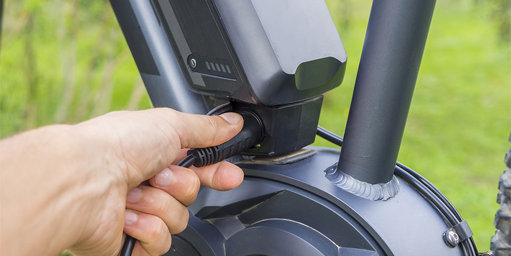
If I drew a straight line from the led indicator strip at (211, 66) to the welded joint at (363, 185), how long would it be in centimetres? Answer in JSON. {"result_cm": 14.4}
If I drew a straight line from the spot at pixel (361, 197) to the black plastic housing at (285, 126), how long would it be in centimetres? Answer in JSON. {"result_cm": 8.0}
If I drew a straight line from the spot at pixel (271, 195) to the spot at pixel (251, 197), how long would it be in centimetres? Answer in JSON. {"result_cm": 1.6}
